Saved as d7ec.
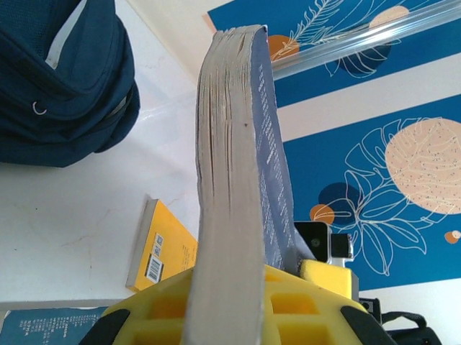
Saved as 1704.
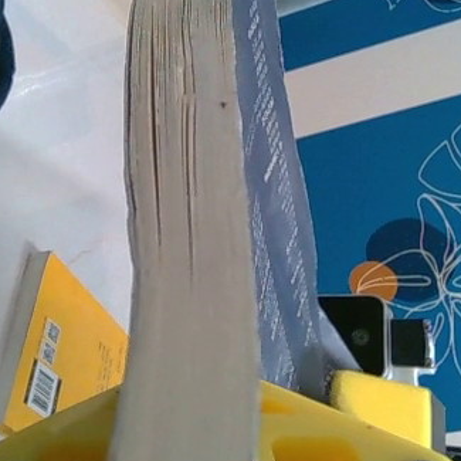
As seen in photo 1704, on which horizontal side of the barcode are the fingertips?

right

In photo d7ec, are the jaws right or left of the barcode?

right

